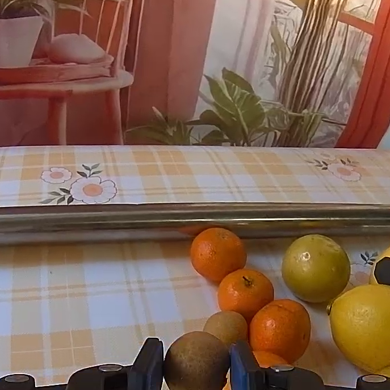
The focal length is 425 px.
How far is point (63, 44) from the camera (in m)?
0.576
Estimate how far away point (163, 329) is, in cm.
25.2
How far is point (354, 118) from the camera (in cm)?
72.9
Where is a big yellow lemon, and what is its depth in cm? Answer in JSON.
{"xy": [377, 326], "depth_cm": 22.3}
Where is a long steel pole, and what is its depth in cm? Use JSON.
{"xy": [201, 221], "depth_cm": 29.6}
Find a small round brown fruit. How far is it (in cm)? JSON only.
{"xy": [196, 369], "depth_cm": 12.9}
